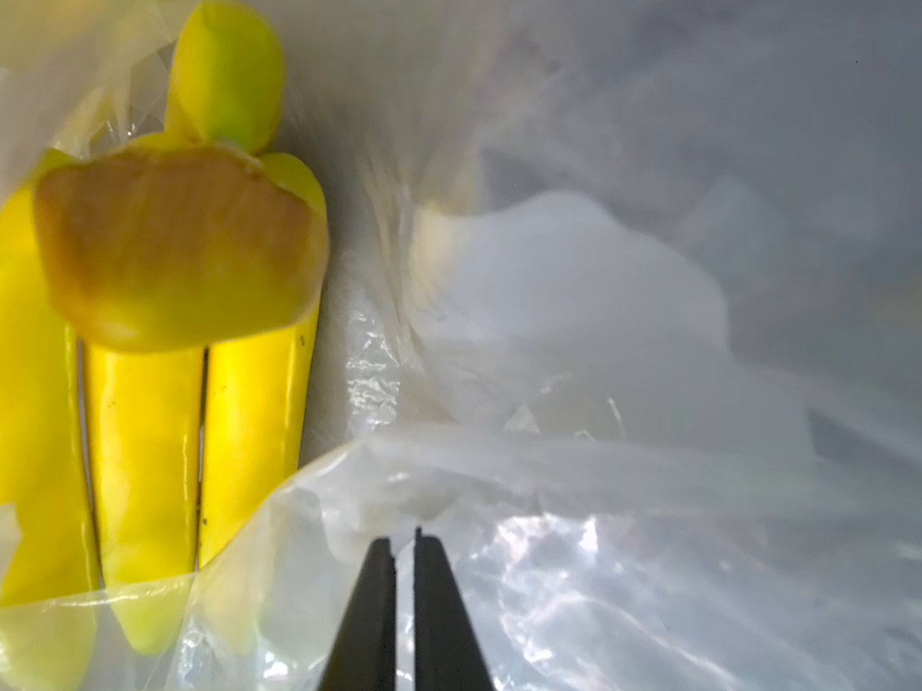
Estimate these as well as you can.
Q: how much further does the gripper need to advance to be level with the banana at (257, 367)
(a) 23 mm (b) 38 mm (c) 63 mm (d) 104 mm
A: (c) 63 mm
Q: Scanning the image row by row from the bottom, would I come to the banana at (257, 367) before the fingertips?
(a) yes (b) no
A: (b) no
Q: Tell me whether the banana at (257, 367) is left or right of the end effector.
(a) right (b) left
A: (b) left
